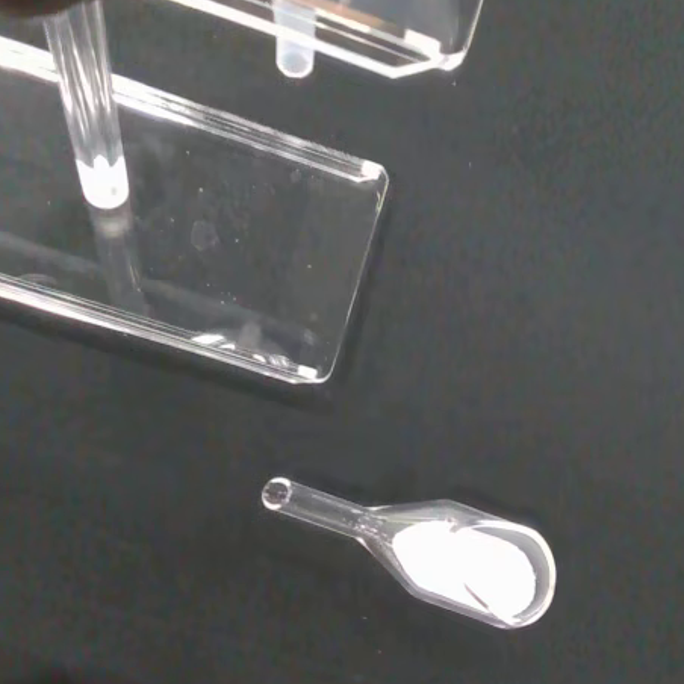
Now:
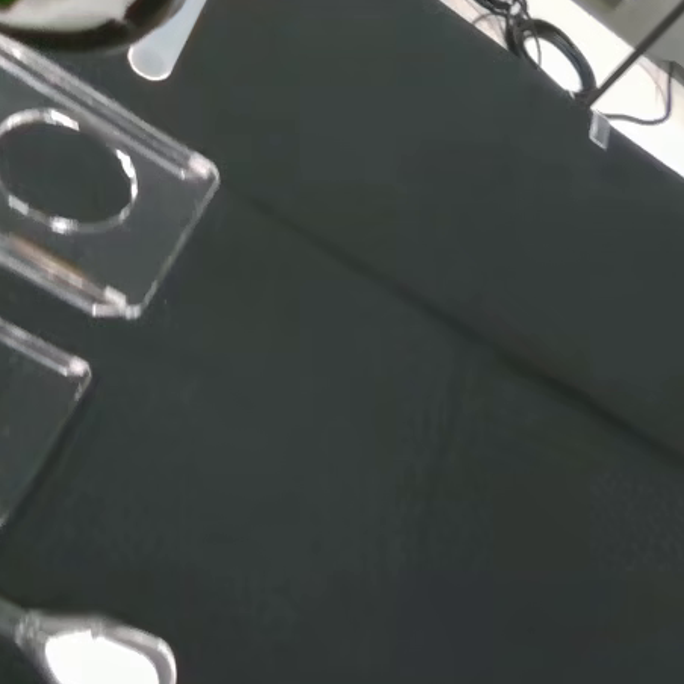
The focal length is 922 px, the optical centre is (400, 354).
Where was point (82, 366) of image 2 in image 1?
[376, 170]
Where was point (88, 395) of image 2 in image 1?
[390, 204]
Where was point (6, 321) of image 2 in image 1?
[278, 130]
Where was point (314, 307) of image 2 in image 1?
[651, 35]
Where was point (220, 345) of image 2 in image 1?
[537, 111]
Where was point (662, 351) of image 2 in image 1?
out of view
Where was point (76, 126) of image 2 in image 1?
out of view
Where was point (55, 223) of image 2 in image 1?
out of view
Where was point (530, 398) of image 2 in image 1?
out of view
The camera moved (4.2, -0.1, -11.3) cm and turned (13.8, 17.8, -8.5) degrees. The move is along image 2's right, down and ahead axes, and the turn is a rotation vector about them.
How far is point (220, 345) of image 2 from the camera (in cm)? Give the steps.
Match in image 1: (537, 111)
Lens distortion: small
With the camera's turn undone = (537, 111) rotated by (-13.8, -17.8, 8.5) degrees = (265, 340)
Shift in x = 265 - 220 = 45 px
Pixels from centre = 265 - 400 = -135 px
Depth = (focal length * move right - pixels from centre * move ahead) / shift = (922 * 4.2 - (-135) * (-11.3)) / 45 = (3872.4 - 1525.5) / 45 = 2346.9 / 45 = 52.2 cm
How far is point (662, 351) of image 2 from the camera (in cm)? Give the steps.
Match in image 1: out of view, so can't triangulate
Estimated depth ~ 76.3 cm
